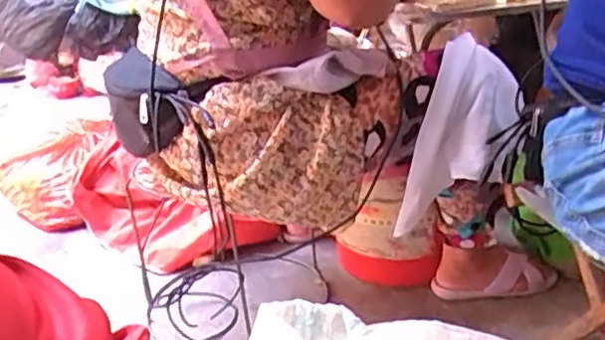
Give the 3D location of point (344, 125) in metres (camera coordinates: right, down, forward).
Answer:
(0.059, -0.061, 0.871)

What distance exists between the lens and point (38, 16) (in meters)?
2.551

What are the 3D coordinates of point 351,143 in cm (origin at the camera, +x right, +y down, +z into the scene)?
(6.9, -3.7, 88.0)

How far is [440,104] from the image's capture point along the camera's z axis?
0.977m

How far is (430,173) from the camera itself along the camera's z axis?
97.1 cm

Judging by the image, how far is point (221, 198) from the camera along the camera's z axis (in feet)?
2.909

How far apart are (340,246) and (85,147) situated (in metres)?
0.806

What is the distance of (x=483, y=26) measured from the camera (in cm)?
159.5

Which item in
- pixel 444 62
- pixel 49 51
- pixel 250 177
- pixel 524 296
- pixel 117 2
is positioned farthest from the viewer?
pixel 49 51

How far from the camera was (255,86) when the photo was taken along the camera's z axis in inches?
33.39

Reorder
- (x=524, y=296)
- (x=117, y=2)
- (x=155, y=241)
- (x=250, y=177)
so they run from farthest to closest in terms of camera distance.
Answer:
(x=117, y=2) → (x=155, y=241) → (x=524, y=296) → (x=250, y=177)

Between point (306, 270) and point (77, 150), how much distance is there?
2.394 feet

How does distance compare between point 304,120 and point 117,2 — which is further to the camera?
point 117,2

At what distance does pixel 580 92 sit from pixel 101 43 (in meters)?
2.022

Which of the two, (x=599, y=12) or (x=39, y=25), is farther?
(x=39, y=25)

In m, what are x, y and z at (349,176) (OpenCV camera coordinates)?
(0.069, 0.009, 0.916)

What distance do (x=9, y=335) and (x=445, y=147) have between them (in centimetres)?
80.7

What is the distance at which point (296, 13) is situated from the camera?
85.6 cm

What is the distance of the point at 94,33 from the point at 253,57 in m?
1.679

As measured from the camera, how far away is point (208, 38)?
0.837m

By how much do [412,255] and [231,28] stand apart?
1.844ft

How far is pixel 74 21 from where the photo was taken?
241.2 centimetres

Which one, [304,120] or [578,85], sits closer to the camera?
[578,85]
